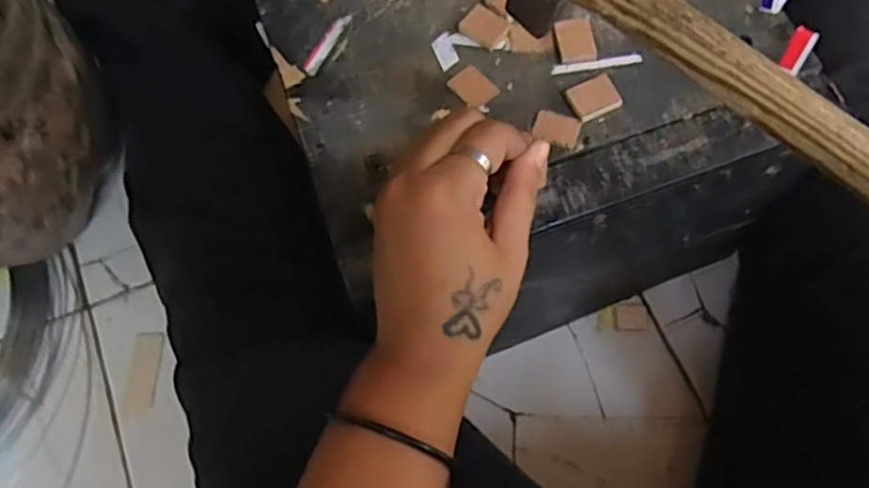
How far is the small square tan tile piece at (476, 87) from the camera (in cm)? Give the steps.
Endpoints: (457, 71), (489, 103)
True span ≈ 2.4 cm
Span in the image = √((489 - 457)² + (103 - 71)²) = 45 px
Focal length ≈ 680 px
Depth = focal length · true span / span in the image = 680 · 2.4 / 45 = 36.3 cm
